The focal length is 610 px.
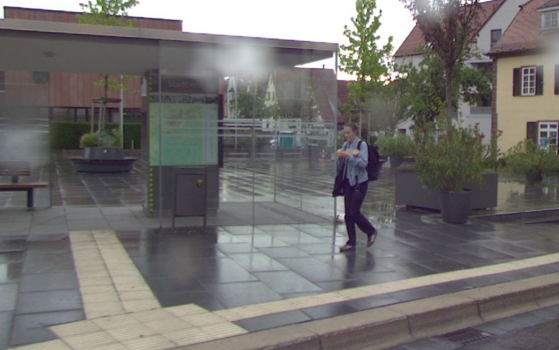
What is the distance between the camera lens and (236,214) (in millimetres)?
10780

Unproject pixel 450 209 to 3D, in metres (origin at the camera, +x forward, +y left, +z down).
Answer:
(10.55, -3.03, 0.59)

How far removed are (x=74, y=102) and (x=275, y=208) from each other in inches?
1450

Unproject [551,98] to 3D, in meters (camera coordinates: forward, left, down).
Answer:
(31.98, -14.85, -3.98)

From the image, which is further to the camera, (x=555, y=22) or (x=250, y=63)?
(x=555, y=22)

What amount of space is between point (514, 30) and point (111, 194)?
25.8 meters

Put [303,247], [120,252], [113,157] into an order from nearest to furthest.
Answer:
[120,252] < [303,247] < [113,157]

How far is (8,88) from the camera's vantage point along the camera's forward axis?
4343 cm

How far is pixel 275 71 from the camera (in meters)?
13.1

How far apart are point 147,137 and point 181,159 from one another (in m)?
0.67

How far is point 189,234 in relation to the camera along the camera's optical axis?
28.8 feet

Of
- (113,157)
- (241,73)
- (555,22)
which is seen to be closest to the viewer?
(241,73)

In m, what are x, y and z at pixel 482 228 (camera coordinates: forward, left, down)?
(9.74, -3.32, 0.83)

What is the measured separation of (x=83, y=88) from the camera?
45.2 m

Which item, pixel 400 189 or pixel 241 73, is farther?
pixel 400 189

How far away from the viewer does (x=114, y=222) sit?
9.72 metres

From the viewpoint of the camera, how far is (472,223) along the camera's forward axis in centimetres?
1032

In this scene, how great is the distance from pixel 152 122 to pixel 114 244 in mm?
3075

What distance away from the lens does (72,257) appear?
7.05 metres

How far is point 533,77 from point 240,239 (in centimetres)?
3358

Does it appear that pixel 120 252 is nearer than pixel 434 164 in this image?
Yes

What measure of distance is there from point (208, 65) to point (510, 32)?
29665 millimetres

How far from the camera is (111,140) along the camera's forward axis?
69.1ft
